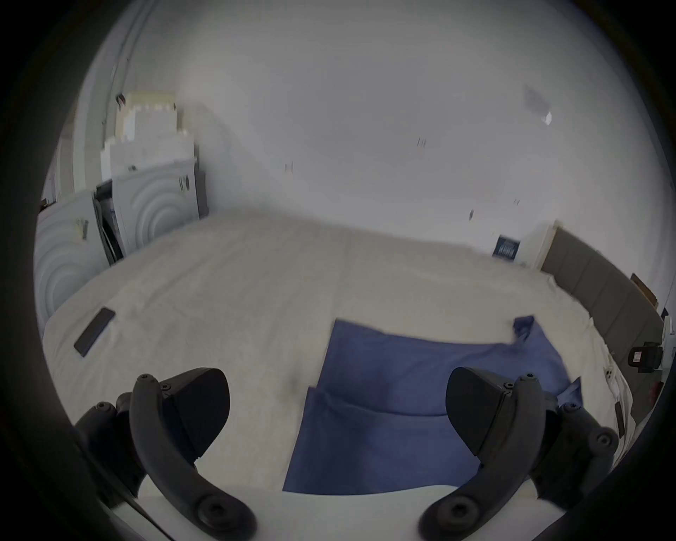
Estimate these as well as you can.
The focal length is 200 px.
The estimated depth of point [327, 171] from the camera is 918 mm.
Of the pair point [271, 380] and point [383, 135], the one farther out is point [383, 135].
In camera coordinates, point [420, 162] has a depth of 809 mm.
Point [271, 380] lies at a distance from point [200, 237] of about 683 mm.
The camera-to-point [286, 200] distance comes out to 1029 mm.
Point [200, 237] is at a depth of 680 mm.
